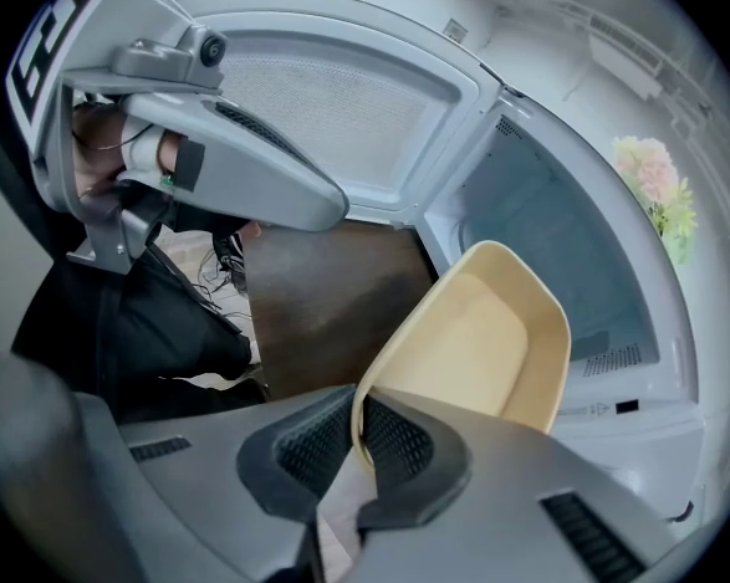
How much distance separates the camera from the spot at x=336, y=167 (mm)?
208
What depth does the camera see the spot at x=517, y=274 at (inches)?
5.3
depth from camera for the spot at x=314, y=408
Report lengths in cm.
7.5
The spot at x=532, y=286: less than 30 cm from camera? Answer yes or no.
Yes
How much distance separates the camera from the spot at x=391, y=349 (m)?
0.099
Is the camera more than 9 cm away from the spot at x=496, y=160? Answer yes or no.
Yes
